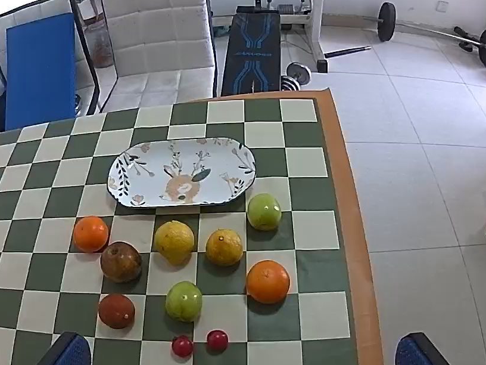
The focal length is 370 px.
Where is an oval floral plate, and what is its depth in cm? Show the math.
Position in the image: (203, 170)
Edge pixels: (108, 176), (254, 168)
Apparent size = √((254 - 108)² + (176 - 168)²) = 146 px
Physical size ≈ 27.2 cm
Distance from the camera = focal length · physical size / apparent size = 370 · 27.2 / 146 = 68.9 cm
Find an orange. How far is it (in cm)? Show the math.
Position in the image: (267, 283)
Edge pixels: (246, 281), (289, 281)
Apparent size = 289 - 246 = 43 px
Physical size ≈ 6.2 cm
Distance from the camera = focal length · physical size / apparent size = 370 · 6.2 / 43 = 53.3 cm
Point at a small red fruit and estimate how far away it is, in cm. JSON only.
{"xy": [180, 345], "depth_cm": 49.6}
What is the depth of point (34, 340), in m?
0.518
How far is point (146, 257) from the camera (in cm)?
59.2
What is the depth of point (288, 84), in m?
1.736
